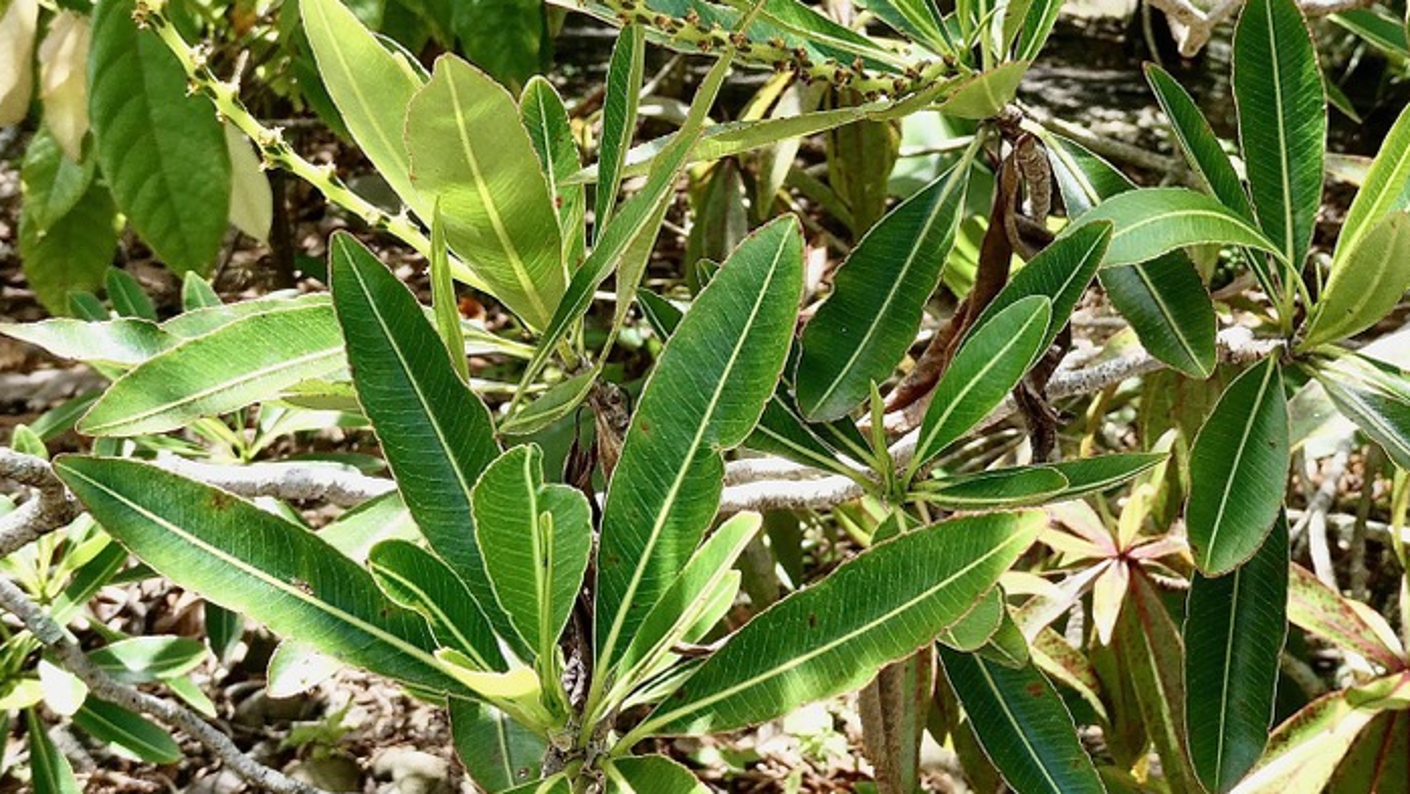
The vector from pixel [782, 772] to the green leaf at [691, 431] has a length of 71.2 centimetres.
Looking at pixel [1293, 110] and the green leaf at [691, 431], what sits nearer the lens is the green leaf at [691, 431].
Judging by eye, pixel [899, 265] is 45.7 centimetres from the camera.
